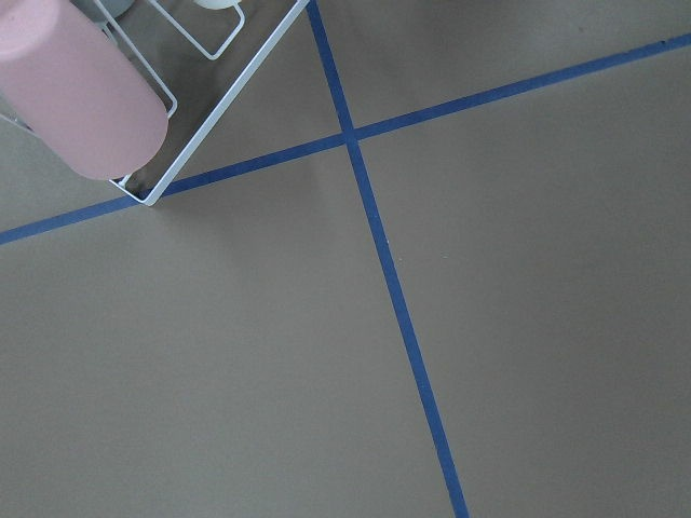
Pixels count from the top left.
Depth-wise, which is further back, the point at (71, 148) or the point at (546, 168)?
the point at (546, 168)

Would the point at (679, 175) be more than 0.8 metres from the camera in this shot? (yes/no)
no

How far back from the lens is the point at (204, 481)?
0.390 metres

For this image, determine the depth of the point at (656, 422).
0.383 metres

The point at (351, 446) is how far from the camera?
0.389 metres

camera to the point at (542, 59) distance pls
0.408 metres

